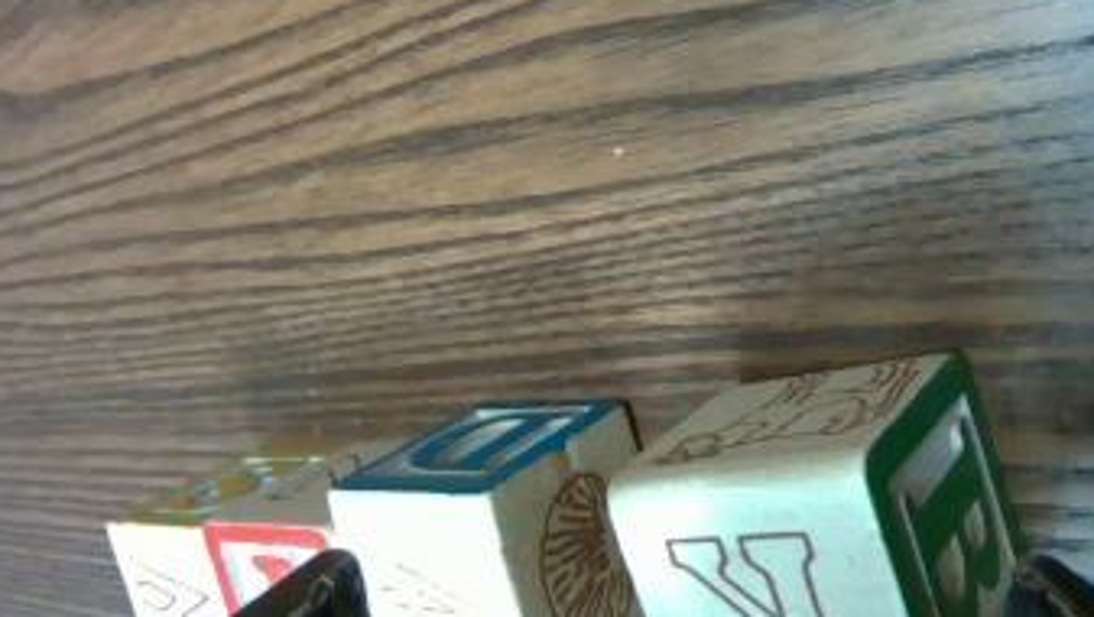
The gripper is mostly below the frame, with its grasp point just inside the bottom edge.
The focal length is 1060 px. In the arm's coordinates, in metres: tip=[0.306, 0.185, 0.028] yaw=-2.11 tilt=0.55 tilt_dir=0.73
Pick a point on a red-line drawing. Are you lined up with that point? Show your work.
Red-line drawing: at (829, 404)
Where the gripper would land: (722, 565)
Offset right in the picture ≈ 0.003 m
Offset up in the picture ≈ 0.011 m
Picture right, in the arm's axes = (cos(yaw), sin(yaw)) = (cos(-2.11), sin(-2.11)) = (-0.513, -0.858)
Picture up, in the arm's axes = (-sin(yaw), cos(yaw)) = (0.858, -0.513)
Move = offset right × picture right + offset up × picture up = 0.003 × (-0.513, -0.858) + 0.011 × (0.858, -0.513) = (0.008, -0.008) m
Goal = tip + move = (0.306, 0.185) + (0.008, -0.008) = (0.314, 0.177) m
Length of the move = √(0.008² + (-0.008)²) = 0.011 m
Lined up (within 0.02 m)? 0.011 < 0.02, so yes
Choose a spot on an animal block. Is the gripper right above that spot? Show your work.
Animal block: at (813, 508)
Where the gripper would land: (722, 565)
Offset right in the picture ≈ 0.009 m
Offset up in the picture ≈ 0.009 m
Picture right, in the arm's axes = (cos(yaw), sin(yaw)) = (cos(-2.11), sin(-2.11)) = (-0.513, -0.858)
Picture up, in the arm's axes = (-sin(yaw), cos(yaw)) = (0.858, -0.513)
Move = offset right × picture right + offset up × picture up = 0.009 × (-0.513, -0.858) + 0.009 × (0.858, -0.513) = (0.003, -0.012) m
Goal = tip + move = (0.306, 0.185) + (0.003, -0.012) = (0.309, 0.173) m
Length of the move = √(0.003² + (-0.012)²) = 0.012 m
Lined up (within 0.02 m)? 0.012 < 0.02, so yes
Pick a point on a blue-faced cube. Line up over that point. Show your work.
Blue-faced cube: at (475, 511)
Where the gripper would land: (722, 565)
Offset right in the picture ≈ -0.033 m
Offset up in the picture ≈ -0.005 m, after correcting for the viewing angle (in raw pixels, the point is above the landing spot)
Picture right, in the arm's axes = (cos(yaw), sin(yaw)) = (cos(-2.11), sin(-2.11)) = (-0.513, -0.858)
Picture up, in the arm's axes = (-sin(yaw), cos(yaw)) = (0.858, -0.513)
Move = offset right × picture right + offset up × picture up = -0.033 × (-0.513, -0.858) + (-0.005) × (0.858, -0.513) = (0.013, 0.031) m
Goal = tip + move = (0.306, 0.185) + (0.013, 0.031) = (0.319, 0.216) m
Length of the move = √(0.013² + 0.031²) = 0.034 m
Lined up to begin with (within 0.02 m)? 0.034 ≥ 0.02, so no
